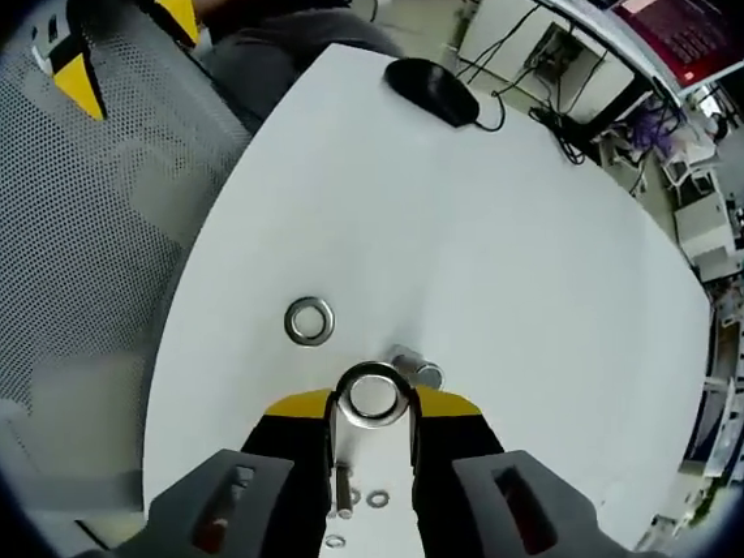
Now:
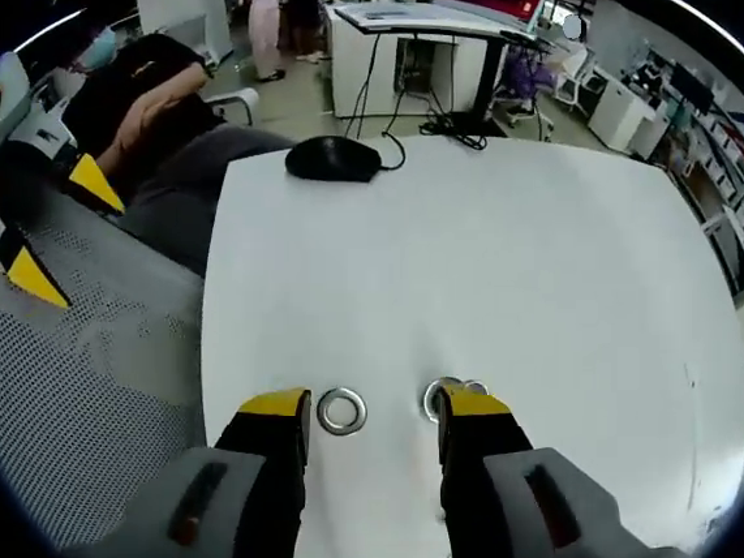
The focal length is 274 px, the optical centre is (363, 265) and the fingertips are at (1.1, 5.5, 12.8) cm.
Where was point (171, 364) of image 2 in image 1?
[185, 202]
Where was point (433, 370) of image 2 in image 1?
[407, 333]
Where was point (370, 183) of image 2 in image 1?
[456, 130]
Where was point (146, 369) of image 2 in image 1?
[162, 200]
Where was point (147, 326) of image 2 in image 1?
[183, 159]
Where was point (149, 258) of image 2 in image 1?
[208, 99]
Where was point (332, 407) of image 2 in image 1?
[303, 313]
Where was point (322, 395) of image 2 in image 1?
[300, 298]
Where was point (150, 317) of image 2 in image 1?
[186, 153]
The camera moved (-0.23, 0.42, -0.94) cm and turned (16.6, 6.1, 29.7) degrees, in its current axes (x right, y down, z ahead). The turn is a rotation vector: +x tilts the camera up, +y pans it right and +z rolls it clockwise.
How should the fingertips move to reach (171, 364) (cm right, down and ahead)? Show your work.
Match in image 1: (185, 202)
Lens distortion: too large to triangulate
Depth by eye ≈ 20.0 cm
Right of the camera ≈ -18.3 cm
Down from the camera ≈ 9.4 cm
Offset = (right, down, depth) - fingertips = (-18.3, 9.4, 20.0) - (1.1, 5.5, 12.8) = (-19.4, 3.9, 7.2) cm
Between the fingers? no
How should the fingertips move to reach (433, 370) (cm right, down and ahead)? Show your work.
Match in image 1: (407, 333)
Lens distortion: too large to triangulate
Depth by eye ≈ 19.8 cm
Right of the camera ≈ 5.4 cm
Down from the camera ≈ 8.2 cm
Offset = (right, down, depth) - fingertips = (5.4, 8.2, 19.8) - (1.1, 5.5, 12.8) = (4.3, 2.7, 7.0) cm
Between the fingers? no
